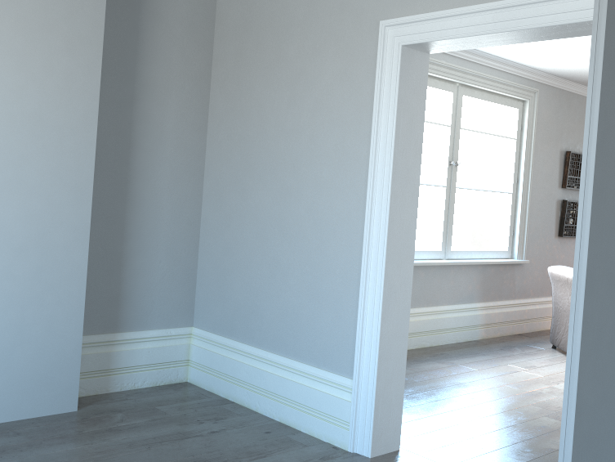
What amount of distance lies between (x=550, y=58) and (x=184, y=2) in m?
3.76

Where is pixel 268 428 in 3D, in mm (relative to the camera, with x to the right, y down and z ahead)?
(-214, 1079, 4008)

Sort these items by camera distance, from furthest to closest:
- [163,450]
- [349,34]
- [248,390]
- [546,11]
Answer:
[248,390]
[349,34]
[163,450]
[546,11]

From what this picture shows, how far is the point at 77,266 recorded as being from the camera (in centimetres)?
400

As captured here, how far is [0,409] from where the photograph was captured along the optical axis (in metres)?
3.79

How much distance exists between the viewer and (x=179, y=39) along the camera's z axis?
4610 mm

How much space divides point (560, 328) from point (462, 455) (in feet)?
10.8

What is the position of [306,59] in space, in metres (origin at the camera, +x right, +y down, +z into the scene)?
(0.00, -0.98, 4.10)

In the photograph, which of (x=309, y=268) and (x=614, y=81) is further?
(x=309, y=268)

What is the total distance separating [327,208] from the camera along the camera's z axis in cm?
395

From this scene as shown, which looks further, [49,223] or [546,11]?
[49,223]

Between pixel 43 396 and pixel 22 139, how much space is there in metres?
1.38

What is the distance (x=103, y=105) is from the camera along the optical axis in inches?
170

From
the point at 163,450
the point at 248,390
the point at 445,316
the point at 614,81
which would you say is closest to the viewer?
the point at 614,81

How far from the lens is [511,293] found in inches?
296

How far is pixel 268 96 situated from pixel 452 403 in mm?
2308

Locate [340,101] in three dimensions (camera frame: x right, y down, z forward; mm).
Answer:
(181, -698, 3893)

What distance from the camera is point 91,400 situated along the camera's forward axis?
169 inches

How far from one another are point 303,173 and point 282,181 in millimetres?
180

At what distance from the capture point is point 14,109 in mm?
3691

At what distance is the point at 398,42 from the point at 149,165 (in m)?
1.83

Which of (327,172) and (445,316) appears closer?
(327,172)

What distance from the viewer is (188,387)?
471cm
